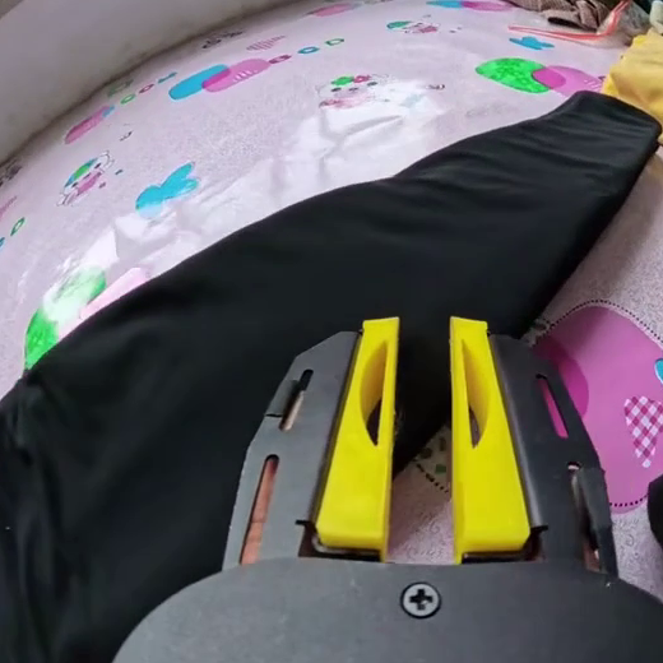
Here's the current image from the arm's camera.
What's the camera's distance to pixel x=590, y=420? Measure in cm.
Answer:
21.9 cm
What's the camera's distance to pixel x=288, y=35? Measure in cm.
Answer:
81.6 cm
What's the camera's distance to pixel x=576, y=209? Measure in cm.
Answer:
25.6 cm
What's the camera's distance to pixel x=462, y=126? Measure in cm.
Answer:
43.1 cm
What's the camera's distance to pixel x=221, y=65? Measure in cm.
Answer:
77.2 cm
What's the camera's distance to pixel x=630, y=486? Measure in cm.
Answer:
18.6 cm
